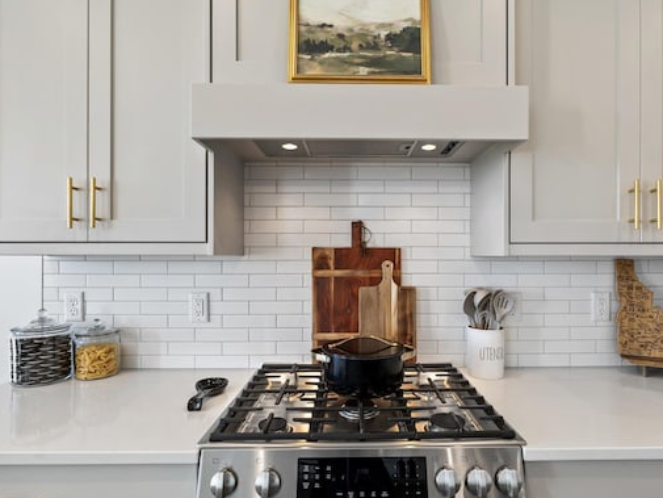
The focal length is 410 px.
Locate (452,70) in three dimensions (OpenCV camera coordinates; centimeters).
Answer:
(40, -59, 135)

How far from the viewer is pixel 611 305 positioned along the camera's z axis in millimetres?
1710

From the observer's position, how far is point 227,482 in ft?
3.33

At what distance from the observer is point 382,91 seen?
118 centimetres

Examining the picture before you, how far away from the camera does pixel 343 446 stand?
1.03 meters

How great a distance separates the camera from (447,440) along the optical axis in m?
1.03

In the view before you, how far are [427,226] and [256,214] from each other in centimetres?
74

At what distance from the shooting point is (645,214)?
53.3 inches

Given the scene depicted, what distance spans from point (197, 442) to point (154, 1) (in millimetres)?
1402

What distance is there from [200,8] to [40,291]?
4.34ft

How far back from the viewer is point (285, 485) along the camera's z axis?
1016 mm

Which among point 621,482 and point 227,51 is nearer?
point 621,482

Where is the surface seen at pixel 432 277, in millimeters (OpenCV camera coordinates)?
(443, 126, 1767)

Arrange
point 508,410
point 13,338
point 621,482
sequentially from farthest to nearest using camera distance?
point 13,338, point 508,410, point 621,482

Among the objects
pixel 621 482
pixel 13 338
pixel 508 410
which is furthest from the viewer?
pixel 13 338

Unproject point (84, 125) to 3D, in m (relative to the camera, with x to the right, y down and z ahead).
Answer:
(-0.82, -0.41, 1.46)

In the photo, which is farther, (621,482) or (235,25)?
(235,25)

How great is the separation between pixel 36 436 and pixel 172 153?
0.92 meters

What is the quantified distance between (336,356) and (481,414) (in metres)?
0.46

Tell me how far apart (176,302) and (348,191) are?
0.88 metres

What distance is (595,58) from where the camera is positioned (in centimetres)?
138

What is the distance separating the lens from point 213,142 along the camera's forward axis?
1377 millimetres

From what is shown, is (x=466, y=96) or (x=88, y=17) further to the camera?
(x=88, y=17)
